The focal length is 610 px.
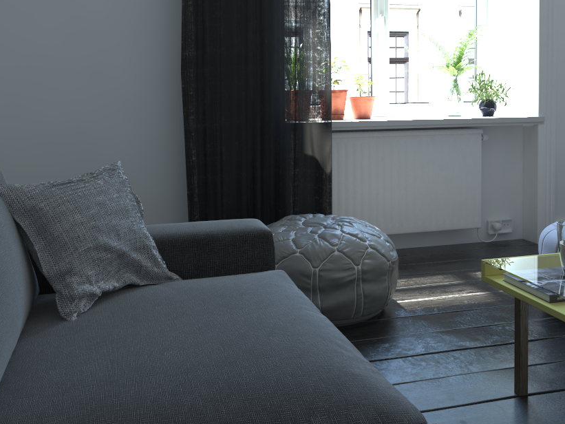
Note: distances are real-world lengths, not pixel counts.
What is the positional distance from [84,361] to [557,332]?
1.85 metres

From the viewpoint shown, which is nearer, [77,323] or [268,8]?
[77,323]

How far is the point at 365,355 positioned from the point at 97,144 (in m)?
1.67

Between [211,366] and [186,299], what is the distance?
0.41 m

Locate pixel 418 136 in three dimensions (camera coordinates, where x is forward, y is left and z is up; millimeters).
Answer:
(3481, -781, 433)

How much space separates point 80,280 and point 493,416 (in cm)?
120

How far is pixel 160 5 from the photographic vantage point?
2952 mm

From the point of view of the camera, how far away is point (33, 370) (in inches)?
49.1

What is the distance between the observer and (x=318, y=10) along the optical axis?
3.03 m

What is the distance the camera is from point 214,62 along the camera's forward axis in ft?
9.53

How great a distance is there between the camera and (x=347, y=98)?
382 cm

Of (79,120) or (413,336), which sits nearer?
(413,336)

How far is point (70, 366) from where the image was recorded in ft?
4.10

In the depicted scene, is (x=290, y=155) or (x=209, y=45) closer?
(x=209, y=45)

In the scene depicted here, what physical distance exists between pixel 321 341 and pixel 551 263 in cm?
694

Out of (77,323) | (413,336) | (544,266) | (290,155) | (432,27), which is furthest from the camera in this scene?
(544,266)

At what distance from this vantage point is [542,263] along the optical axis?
25.0 ft

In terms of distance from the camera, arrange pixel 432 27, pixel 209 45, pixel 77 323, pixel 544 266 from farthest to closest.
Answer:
pixel 544 266, pixel 432 27, pixel 209 45, pixel 77 323

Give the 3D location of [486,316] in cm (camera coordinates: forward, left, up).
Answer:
(259, -83, -42)

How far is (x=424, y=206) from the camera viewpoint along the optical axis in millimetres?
3568

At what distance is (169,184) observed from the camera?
313 cm

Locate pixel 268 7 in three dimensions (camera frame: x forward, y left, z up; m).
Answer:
(2.97, 0.07, 1.04)

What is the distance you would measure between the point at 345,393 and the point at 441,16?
3.31m
